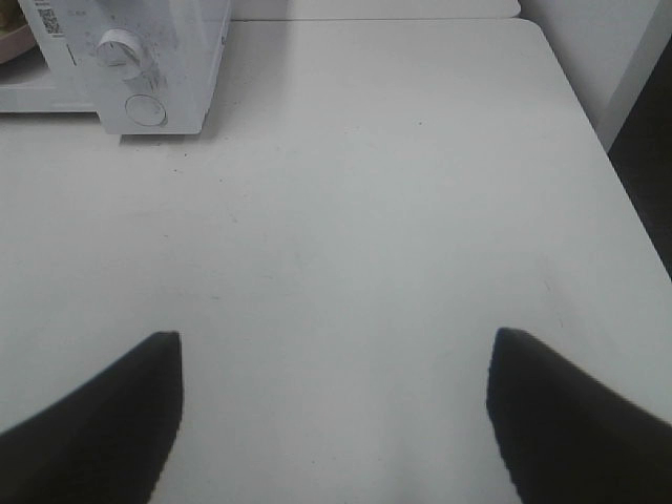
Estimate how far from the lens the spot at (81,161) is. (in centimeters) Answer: Roughly 51.6 centimeters
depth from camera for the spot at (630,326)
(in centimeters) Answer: Roughly 39.7 centimeters
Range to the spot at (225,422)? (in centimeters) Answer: Roughly 35.2 centimeters
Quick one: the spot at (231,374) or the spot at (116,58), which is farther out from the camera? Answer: The spot at (116,58)
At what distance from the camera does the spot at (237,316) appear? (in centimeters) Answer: Roughly 40.3 centimeters
